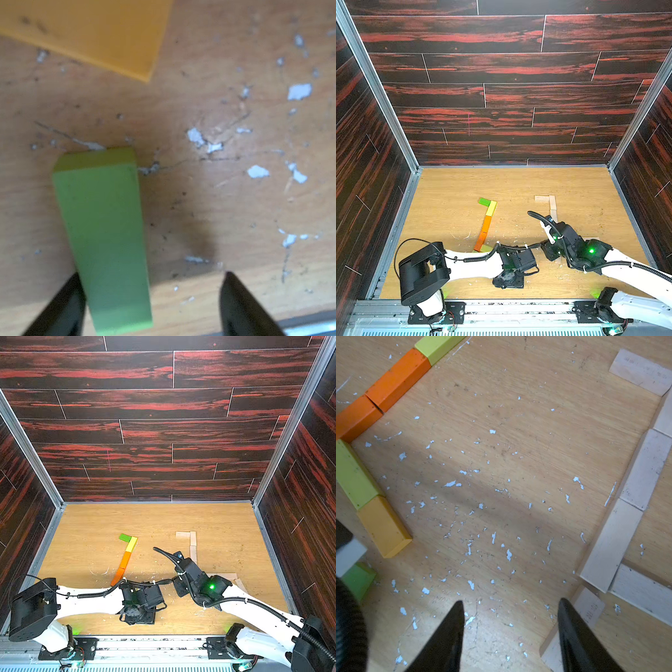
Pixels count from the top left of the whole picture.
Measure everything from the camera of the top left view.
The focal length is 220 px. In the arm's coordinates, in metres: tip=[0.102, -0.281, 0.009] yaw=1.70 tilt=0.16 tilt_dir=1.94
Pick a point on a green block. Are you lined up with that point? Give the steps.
Green block: pixel (102, 232)
Where the gripper would land: (148, 283)
Error right in the picture ≈ -0.017 m
Error up in the picture ≈ 0.035 m
Picture right, in the arm's axes = (cos(yaw), sin(yaw)) = (cos(1.70), sin(1.70)) = (-0.129, 0.992)
Picture up, in the arm's axes = (-sin(yaw), cos(yaw)) = (-0.992, -0.129)
Move = error right × picture right + error up × picture up = -0.017 × (-0.129, 0.992) + 0.035 × (-0.992, -0.129) = (-0.033, -0.021) m
Goal = tip + move = (0.102, -0.281) + (-0.033, -0.021) = (0.069, -0.302) m
Distance to move = √((-0.033)² + (-0.021)²) = 0.039 m
Lined up (within 0.02 m)? 0.039 ≥ 0.02, so no
